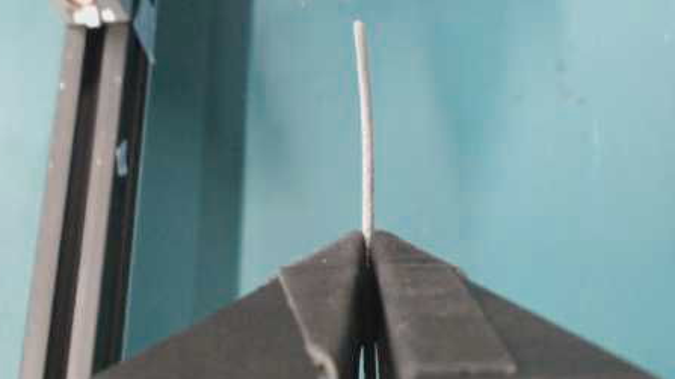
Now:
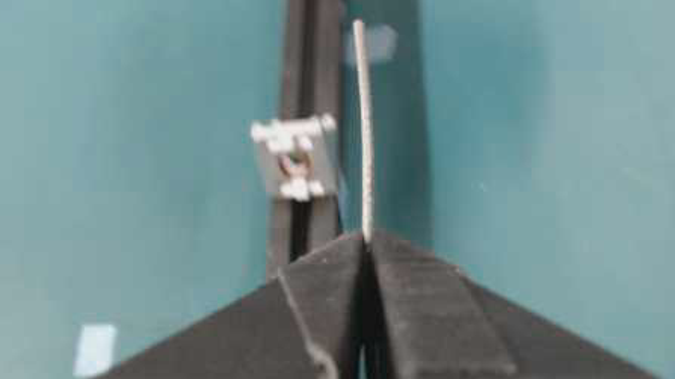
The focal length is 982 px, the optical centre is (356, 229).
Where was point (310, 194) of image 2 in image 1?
[101, 21]
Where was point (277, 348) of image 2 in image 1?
on the gripper
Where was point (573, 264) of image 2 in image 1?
[376, 85]
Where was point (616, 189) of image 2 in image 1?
[430, 6]
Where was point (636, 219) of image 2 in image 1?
[444, 39]
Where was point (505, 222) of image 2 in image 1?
[317, 41]
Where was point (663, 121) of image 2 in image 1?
out of view
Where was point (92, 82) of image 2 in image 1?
out of view
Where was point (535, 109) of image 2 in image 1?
out of view
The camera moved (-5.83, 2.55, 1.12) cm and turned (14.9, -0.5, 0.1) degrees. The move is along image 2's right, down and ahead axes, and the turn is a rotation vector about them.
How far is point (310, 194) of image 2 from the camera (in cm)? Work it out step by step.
Same point in image 1: (101, 21)
Lens distortion: small
With the camera's turn undone = (101, 21) rotated by (-14.9, 0.5, -0.1) degrees = (115, 280)
Disparity in x = 115 - 310 = -195 px
Pixels from centre = 115 - 356 = -241 px
Depth = (focal length * move right - pixels from centre * move ahead) / disparity = (982 * (-5.83) - (-241) * 1.12) / (-195) = (-5725.06 - (-269.92)) / (-195) = -5455.14 / (-195) = 28.0 cm
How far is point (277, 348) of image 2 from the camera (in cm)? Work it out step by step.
Same point in image 1: it moves with the camera, so can't triangulate
Depth by eye ≈ 9.2 cm
